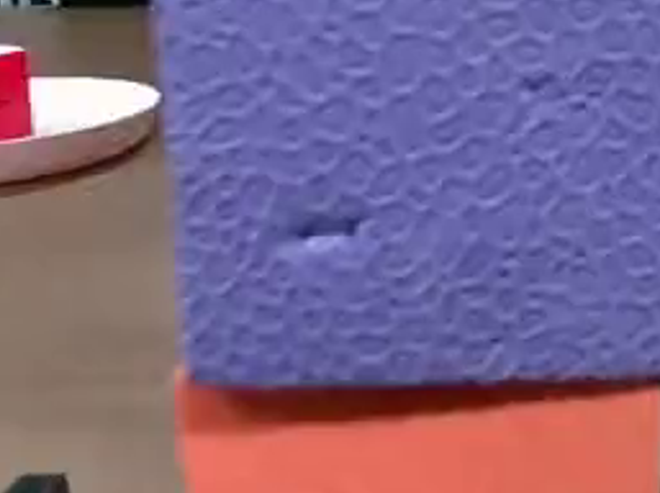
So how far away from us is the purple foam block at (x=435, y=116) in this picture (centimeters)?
approximately 10.7 centimetres
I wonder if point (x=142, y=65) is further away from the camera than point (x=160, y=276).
yep
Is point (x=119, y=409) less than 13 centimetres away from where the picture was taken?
nope
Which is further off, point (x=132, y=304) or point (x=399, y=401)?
point (x=132, y=304)
